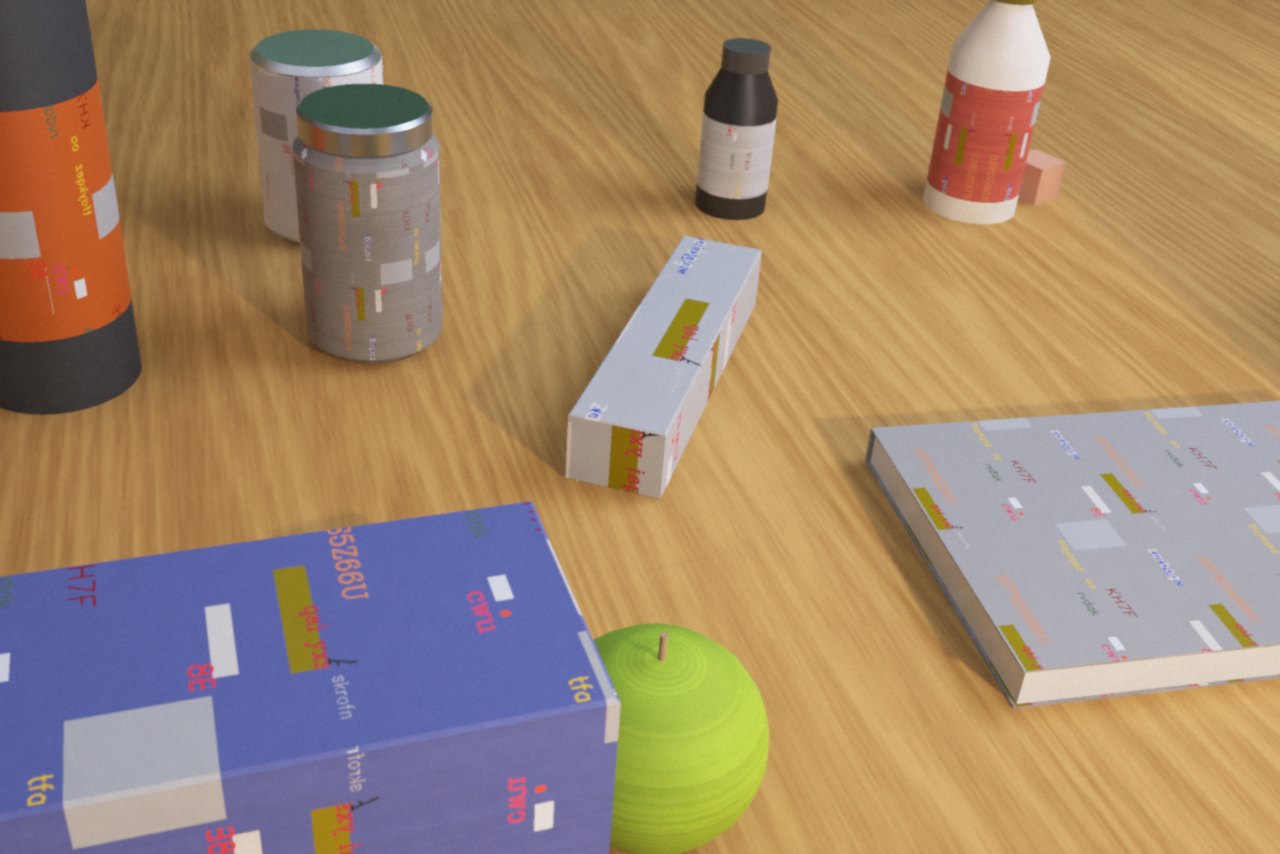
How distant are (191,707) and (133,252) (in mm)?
627

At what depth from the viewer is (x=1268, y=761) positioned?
20.54 inches

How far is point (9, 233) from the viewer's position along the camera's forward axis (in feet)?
1.999

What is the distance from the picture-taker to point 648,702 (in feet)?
1.417

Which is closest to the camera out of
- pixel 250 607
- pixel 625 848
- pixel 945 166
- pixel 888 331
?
pixel 250 607

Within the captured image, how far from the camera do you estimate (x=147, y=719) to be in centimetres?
23.4

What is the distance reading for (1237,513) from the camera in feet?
2.040

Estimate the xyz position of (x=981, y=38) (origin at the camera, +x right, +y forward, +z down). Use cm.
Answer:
(21.2, 86.3, -24.1)

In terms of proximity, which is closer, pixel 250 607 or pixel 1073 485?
pixel 250 607

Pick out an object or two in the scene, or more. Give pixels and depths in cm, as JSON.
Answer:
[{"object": "box", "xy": [663, 369], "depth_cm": 66.3}, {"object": "cube", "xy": [1041, 178], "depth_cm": 93.6}]

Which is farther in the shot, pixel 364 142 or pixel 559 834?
pixel 364 142

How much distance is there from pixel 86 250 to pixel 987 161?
0.548 m

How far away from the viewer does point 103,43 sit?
109.8 centimetres

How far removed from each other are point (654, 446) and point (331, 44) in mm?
343

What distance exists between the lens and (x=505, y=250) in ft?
2.750

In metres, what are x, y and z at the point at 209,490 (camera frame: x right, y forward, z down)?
(-0.192, 0.620, 0.028)

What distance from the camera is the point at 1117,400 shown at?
0.737 metres

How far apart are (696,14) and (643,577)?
806mm
